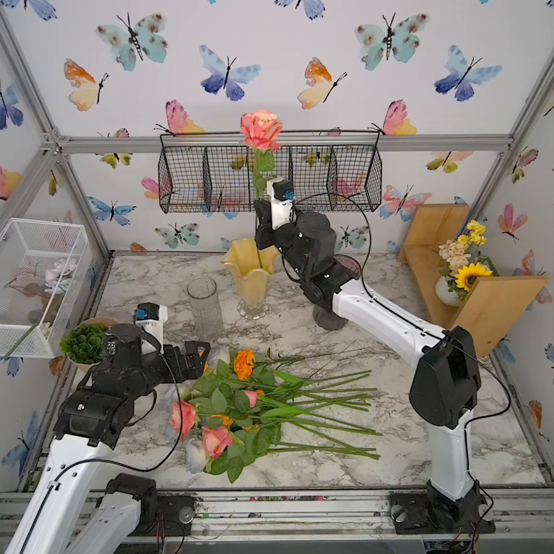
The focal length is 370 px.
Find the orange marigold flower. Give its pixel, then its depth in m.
(244, 361), 0.880 m
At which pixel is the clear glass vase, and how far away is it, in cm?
(202, 290), 95.5 cm
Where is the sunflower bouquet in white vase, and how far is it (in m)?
(460, 270), 0.838 m
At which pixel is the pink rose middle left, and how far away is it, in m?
(184, 413), 0.766 m
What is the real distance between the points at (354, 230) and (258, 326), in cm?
44.5
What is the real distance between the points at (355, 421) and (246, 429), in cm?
27.0
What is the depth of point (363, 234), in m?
1.199
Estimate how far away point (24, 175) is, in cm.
86.0
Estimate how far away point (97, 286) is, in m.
1.207
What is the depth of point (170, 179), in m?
1.015
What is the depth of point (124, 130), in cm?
95.4
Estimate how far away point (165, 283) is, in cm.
115.9
